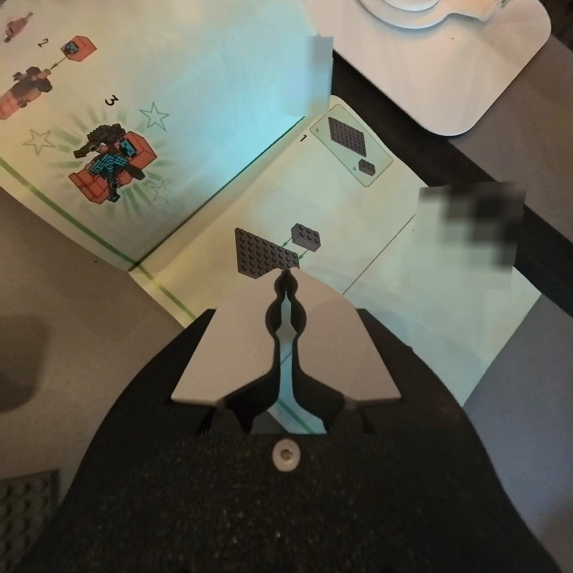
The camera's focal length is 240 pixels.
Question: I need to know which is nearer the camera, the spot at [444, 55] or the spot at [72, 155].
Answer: the spot at [72, 155]

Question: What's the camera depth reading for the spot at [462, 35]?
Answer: 7.4 in

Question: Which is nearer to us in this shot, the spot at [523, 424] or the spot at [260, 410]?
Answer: the spot at [260, 410]

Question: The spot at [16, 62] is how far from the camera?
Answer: 4.5 in

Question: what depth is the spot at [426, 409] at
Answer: 2.4 in

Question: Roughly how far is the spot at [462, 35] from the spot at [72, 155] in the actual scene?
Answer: 11.1 in

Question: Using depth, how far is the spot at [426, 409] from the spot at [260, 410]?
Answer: 1.8 in

